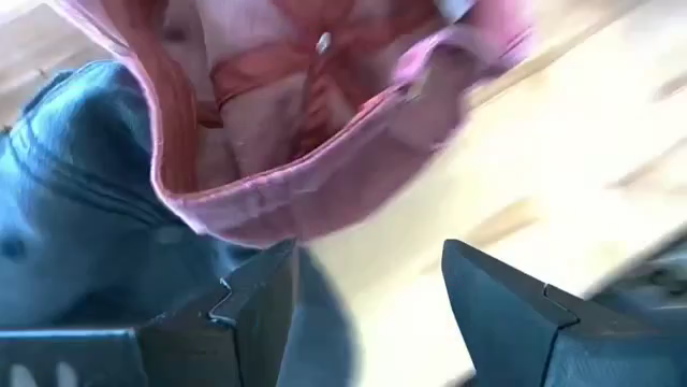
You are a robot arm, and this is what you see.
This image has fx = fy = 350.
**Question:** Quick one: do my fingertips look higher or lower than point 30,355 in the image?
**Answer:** Higher

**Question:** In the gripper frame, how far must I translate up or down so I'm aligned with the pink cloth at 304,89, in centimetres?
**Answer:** 4cm up

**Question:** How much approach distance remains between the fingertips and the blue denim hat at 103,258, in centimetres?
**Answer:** 7cm

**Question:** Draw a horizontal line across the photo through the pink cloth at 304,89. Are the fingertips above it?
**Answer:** No

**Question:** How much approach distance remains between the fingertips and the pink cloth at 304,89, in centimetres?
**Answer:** 13cm

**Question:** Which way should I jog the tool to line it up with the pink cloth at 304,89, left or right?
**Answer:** Left

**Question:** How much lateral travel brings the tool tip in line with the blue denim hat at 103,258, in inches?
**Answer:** 6in to the left

